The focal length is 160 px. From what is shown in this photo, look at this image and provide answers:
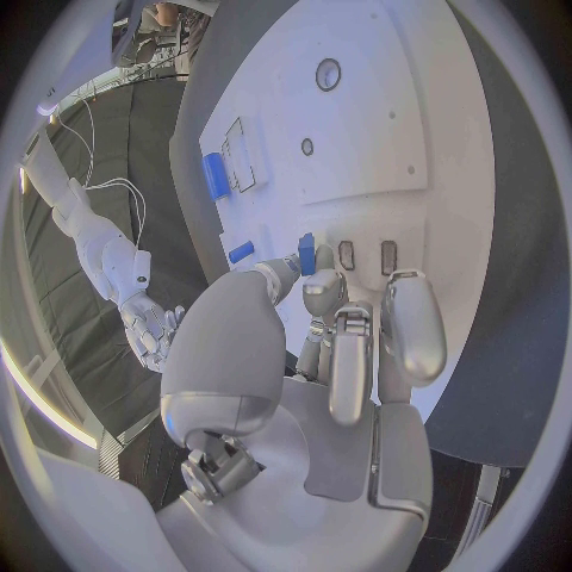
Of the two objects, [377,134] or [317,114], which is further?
[317,114]

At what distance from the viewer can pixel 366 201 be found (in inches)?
4.45

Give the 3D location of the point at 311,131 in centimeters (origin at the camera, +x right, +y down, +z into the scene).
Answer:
(1.9, -10.3, 11.1)

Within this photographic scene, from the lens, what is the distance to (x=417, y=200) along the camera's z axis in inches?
3.33

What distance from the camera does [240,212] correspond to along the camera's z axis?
0.817 feet

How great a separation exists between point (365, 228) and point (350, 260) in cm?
2.8

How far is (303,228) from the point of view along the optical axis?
0.169 metres

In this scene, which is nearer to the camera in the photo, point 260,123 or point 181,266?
point 260,123

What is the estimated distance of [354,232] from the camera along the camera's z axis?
0.126 metres

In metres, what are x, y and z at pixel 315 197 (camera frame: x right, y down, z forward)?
(0.024, -0.065, 0.137)

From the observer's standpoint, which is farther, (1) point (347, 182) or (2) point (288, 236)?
(2) point (288, 236)

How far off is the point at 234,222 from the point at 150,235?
94.2 cm

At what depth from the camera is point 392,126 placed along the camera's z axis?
0.233 feet

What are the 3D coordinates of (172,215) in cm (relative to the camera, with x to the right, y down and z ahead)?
(-76.8, -37.9, 86.5)

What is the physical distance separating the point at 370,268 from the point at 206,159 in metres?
0.258

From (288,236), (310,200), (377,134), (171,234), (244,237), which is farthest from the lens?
(171,234)

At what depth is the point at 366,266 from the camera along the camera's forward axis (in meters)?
0.129

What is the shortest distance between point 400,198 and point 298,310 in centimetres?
18.6

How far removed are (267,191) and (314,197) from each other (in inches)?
2.94

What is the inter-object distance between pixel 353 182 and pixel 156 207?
1.149 meters

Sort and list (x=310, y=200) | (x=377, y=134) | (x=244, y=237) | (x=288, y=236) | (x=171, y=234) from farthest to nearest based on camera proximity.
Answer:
(x=171, y=234), (x=244, y=237), (x=288, y=236), (x=310, y=200), (x=377, y=134)

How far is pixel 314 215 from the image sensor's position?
0.154 m

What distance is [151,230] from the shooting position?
783 millimetres
